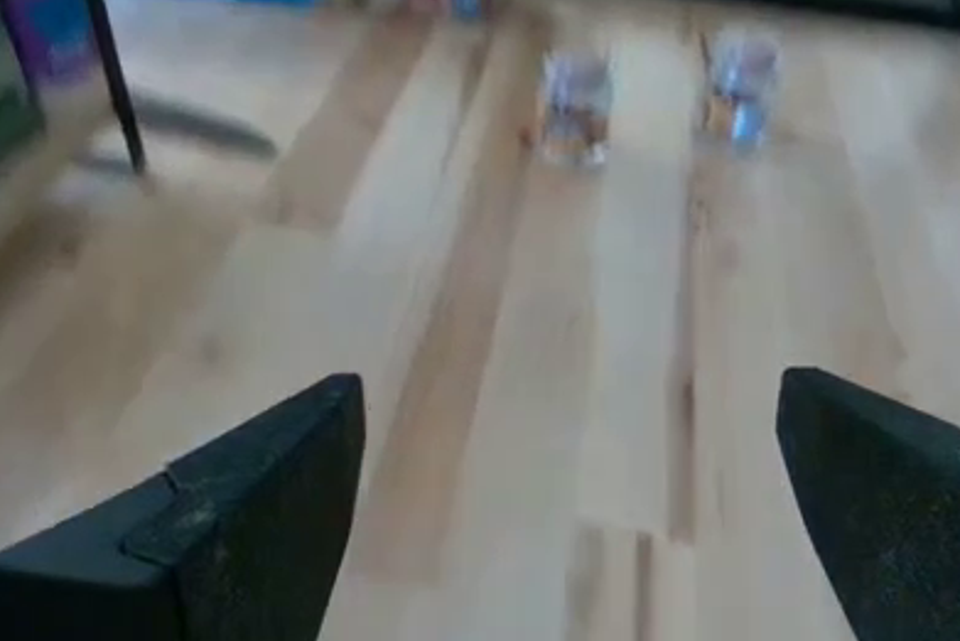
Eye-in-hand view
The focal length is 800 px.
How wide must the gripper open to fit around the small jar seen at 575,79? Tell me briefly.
Something like 0.036 metres.
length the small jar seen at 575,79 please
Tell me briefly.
Maybe 0.058 metres.
